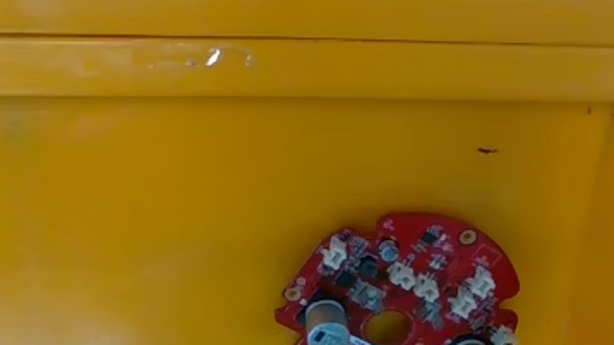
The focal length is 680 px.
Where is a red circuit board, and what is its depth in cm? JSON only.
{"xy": [354, 270], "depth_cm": 25.6}
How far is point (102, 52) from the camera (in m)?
0.172
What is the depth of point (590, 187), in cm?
26.4
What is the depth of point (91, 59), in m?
0.173
